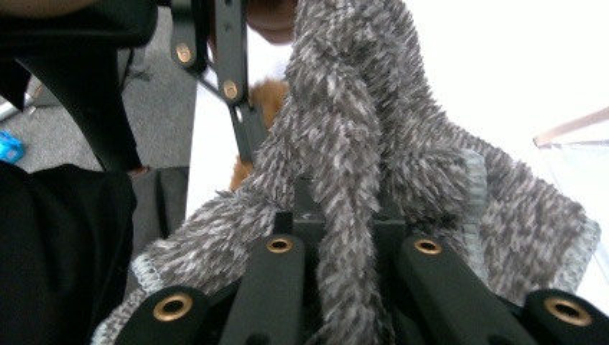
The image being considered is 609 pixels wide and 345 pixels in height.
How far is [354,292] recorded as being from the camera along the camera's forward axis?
0.232 ft

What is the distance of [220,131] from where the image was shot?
277 millimetres

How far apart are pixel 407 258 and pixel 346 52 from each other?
5.6 centimetres

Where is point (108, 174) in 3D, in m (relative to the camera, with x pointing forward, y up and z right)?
(0.378, -0.003, -0.238)

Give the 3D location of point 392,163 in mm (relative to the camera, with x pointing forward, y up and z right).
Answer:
(96, 3, 27)

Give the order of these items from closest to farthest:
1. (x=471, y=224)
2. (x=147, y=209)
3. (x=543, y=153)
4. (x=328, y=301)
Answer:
(x=328, y=301)
(x=471, y=224)
(x=543, y=153)
(x=147, y=209)

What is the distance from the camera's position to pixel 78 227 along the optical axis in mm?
293

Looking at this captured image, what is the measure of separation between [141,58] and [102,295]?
1.271 meters

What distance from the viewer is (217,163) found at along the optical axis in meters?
0.262

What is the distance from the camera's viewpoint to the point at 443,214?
93mm

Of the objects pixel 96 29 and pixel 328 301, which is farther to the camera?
pixel 96 29

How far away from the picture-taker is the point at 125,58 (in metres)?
1.264

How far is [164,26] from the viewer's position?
1387 mm

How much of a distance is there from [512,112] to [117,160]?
51.2cm

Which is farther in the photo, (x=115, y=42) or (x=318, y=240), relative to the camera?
(x=115, y=42)

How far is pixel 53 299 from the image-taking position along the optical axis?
0.795ft

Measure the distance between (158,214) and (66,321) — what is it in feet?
0.402

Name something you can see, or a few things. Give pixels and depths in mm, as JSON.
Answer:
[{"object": "cloth", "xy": [345, 144], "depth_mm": 82}]
